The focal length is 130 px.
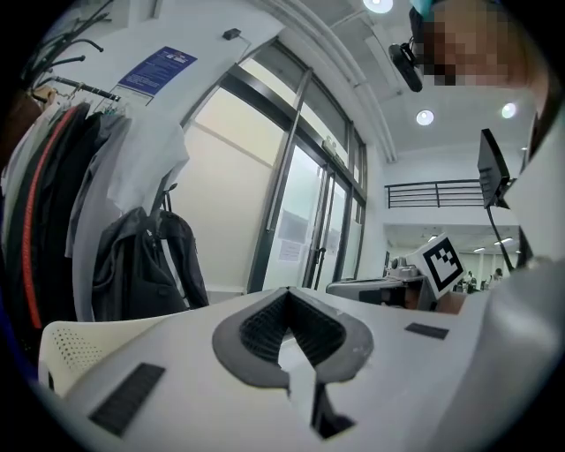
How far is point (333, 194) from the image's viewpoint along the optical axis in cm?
190.9

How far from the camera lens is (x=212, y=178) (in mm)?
935

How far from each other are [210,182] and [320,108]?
94.67 inches

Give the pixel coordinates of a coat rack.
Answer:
[54, 203]

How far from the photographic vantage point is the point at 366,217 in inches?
116.26

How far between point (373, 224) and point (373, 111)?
2.899 meters

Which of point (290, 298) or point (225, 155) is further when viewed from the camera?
point (225, 155)

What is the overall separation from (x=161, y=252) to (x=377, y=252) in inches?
151.83

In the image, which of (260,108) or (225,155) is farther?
(260,108)

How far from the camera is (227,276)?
1021 millimetres

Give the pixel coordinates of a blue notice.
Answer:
(159, 71)

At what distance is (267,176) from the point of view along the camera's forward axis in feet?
4.169

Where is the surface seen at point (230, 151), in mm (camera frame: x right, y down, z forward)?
(-465, -615, 1020)

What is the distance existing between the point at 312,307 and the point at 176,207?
1.062 meters

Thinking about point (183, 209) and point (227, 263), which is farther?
point (227, 263)

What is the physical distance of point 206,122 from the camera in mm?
860

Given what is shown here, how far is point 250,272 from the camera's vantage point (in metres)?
1.146

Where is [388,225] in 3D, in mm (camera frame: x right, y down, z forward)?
(3238, 86, 3543)

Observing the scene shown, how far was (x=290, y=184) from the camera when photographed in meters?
1.435
